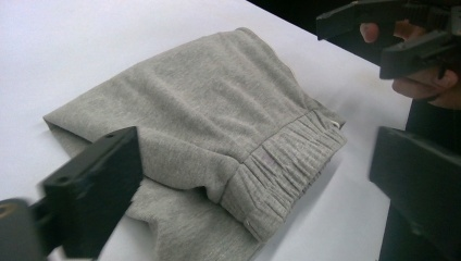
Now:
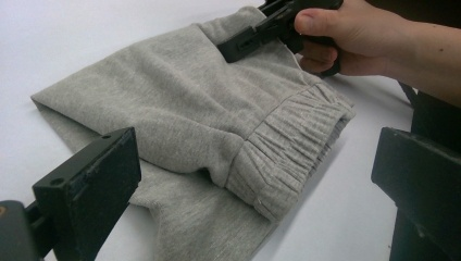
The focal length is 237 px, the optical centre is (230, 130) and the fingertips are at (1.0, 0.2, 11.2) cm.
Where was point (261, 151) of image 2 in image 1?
[254, 175]
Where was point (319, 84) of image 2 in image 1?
[316, 110]
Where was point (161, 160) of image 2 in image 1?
[163, 177]
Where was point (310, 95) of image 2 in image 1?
[308, 121]
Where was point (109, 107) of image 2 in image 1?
[113, 127]
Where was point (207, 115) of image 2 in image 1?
[206, 139]
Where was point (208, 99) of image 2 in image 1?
[207, 124]
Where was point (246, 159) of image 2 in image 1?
[239, 182]
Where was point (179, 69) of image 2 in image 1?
[181, 88]
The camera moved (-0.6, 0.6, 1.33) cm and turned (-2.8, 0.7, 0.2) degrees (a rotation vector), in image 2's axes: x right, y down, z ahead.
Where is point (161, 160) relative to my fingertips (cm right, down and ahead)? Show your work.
Same point in image 1: (163, 177)
Lens distortion: small
Without the rotation = (163, 177) rotated by (2.8, -0.7, -0.2) degrees = (161, 165)
Shift in y = 165 − 160 = 5 px, too small to triangulate
Depth by eye ≈ 16.1 cm
Right of the camera = (x − centre x) × depth / focal length = (161 − 230) × 16.1 / 237 = -4.7 cm
Down from the camera = (y − centre y) × depth / focal length = (160 − 130) × 16.1 / 237 = 2.0 cm
Offset = (right, down, depth) − fingertips = (-4.7, 2.0, 16.1) − (1.0, 0.2, 11.2) = (-5.7, 1.8, 4.9) cm
Would the fingertips close on that exact spot? no
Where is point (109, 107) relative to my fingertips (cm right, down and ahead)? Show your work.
Same point in image 1: (113, 127)
Lens distortion: small
Without the rotation = (113, 127) rotated by (2.8, -0.7, -0.2) degrees = (109, 116)
Shift in y = 116 − 107 = 9 px, too small to triangulate
Depth by eye ≈ 17.0 cm
Right of the camera = (x − centre x) × depth / focal length = (109 − 230) × 17.0 / 237 = -8.7 cm
Down from the camera = (y − centre y) × depth / focal length = (107 − 130) × 17.0 / 237 = -1.6 cm
Offset = (right, down, depth) − fingertips = (-8.7, -1.6, 17.0) − (1.0, 0.2, 11.2) = (-9.7, -1.8, 5.8) cm
Would the fingertips close on that exact spot? no
